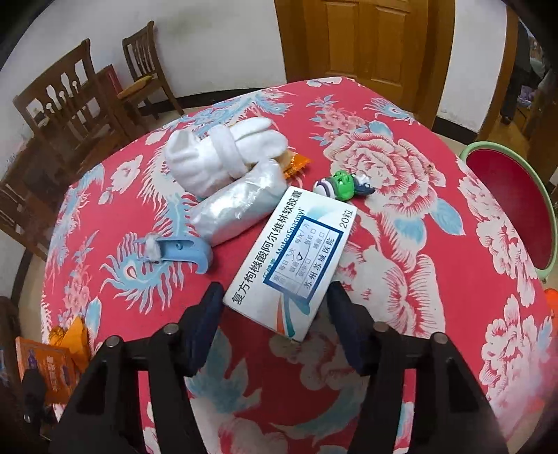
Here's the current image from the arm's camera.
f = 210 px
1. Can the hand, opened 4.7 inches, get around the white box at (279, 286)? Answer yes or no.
yes
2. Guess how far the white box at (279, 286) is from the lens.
The depth is 4.4 inches.
